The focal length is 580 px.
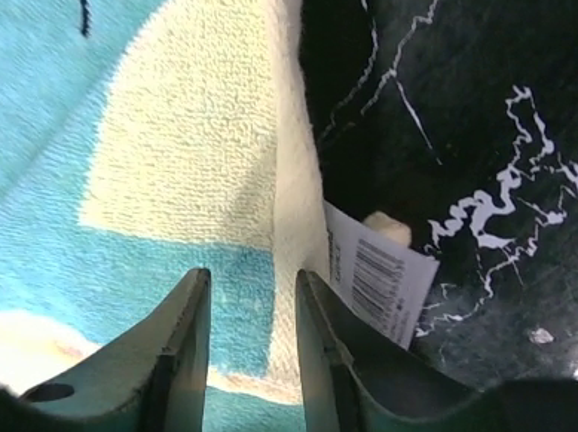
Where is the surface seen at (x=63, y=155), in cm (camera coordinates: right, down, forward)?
(-6.4, -1.7, 16.1)

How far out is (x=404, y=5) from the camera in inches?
5.09

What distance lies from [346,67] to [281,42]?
2.0 cm

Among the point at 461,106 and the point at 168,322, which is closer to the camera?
the point at 168,322

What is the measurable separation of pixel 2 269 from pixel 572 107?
167mm

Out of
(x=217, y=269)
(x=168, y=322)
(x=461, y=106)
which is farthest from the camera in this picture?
(x=217, y=269)

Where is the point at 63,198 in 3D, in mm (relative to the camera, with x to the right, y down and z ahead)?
(-65, -5, 164)

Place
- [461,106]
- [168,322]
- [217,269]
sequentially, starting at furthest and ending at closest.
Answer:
[217,269] → [461,106] → [168,322]

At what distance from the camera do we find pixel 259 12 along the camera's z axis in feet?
0.430

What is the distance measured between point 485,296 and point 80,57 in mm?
128

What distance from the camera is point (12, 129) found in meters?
0.179

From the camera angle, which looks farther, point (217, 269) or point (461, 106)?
point (217, 269)

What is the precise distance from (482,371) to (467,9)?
93 millimetres

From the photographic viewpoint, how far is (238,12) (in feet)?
0.436

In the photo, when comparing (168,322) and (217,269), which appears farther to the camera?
(217,269)

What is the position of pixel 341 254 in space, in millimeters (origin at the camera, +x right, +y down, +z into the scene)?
(13, 10, 154)

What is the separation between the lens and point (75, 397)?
0.227 feet

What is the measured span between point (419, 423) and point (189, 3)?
0.387 ft

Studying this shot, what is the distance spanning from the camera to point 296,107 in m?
0.133

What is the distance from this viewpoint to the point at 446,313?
156 mm

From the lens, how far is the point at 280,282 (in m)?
0.153

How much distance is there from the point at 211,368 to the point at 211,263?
0.106 feet

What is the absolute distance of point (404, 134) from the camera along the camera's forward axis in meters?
0.141
